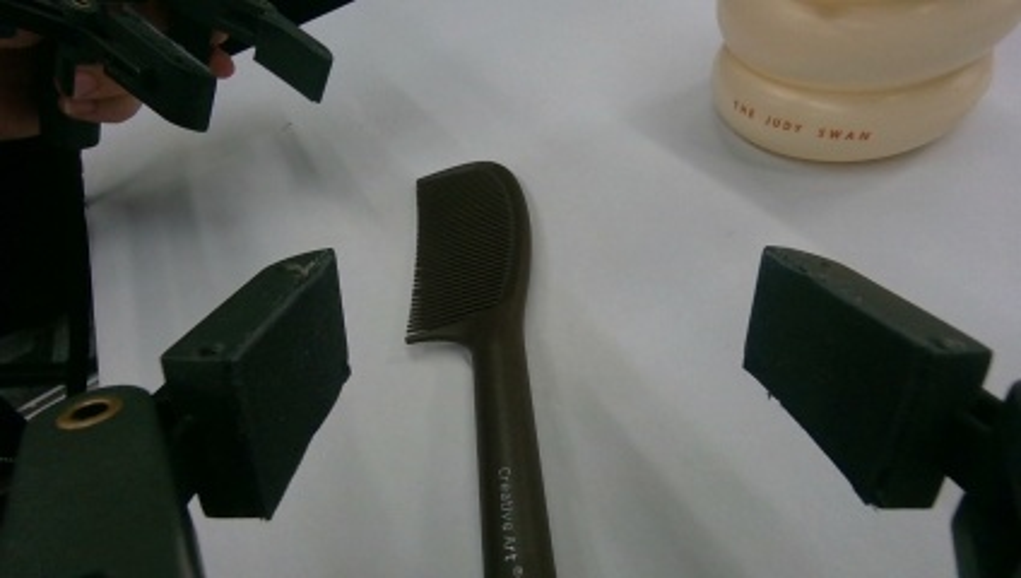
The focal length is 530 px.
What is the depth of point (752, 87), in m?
0.209
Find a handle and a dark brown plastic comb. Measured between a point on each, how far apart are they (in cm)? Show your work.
Handle: at (516, 521), depth ≈ 13.3 cm
Dark brown plastic comb: at (473, 261), depth ≈ 21.3 cm
Difference across the image ≈ 7.2 cm
Depth difference = 21.3 − 13.3 = 8.0 cm
Total distance = √(difference across the image² + depth difference²) = √(7.2² + 8.0²) = 10.8 cm
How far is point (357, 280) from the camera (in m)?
0.230
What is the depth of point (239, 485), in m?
0.068
